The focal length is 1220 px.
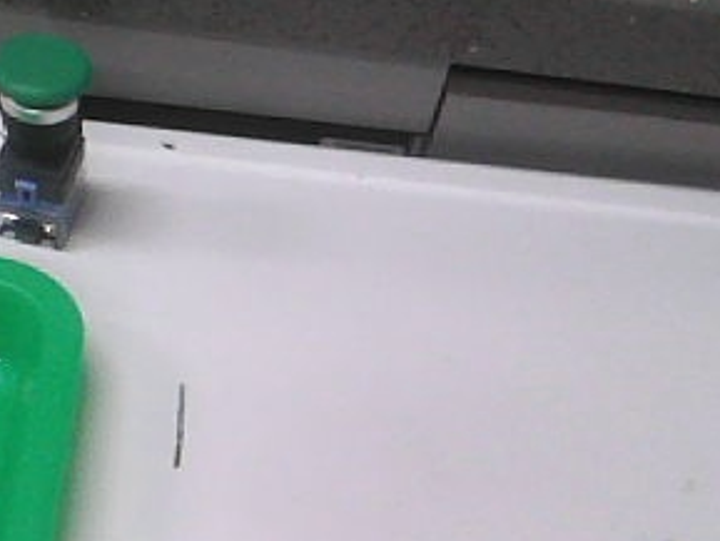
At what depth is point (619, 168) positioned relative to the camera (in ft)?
1.93

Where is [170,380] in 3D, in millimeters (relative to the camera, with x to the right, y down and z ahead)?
(-69, 40, 444)

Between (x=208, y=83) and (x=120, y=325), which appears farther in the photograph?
(x=208, y=83)

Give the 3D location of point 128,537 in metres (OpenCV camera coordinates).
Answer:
(-0.075, 0.087, 0.392)

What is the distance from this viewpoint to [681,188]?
1.939ft

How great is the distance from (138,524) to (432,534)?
10.1 cm

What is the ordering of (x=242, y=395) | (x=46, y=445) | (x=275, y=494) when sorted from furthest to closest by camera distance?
(x=242, y=395)
(x=275, y=494)
(x=46, y=445)

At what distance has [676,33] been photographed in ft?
1.72

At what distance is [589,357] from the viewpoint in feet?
1.64

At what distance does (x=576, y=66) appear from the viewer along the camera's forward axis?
53.1cm

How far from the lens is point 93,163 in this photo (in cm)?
52.2

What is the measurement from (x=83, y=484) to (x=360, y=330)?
13.3 centimetres

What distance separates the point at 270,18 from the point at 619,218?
18.1 centimetres

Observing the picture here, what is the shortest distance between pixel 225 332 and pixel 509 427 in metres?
0.11

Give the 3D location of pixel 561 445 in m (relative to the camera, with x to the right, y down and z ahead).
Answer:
(0.074, 0.065, 0.464)

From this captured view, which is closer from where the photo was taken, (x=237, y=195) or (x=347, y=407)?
(x=347, y=407)

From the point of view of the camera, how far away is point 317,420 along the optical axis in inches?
17.56

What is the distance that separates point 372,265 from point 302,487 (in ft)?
0.40

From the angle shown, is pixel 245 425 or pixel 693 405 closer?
pixel 245 425

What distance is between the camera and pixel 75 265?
47.6cm

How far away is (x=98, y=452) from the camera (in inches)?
16.28

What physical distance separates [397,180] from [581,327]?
0.344 ft

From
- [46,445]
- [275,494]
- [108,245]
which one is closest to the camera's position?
[46,445]
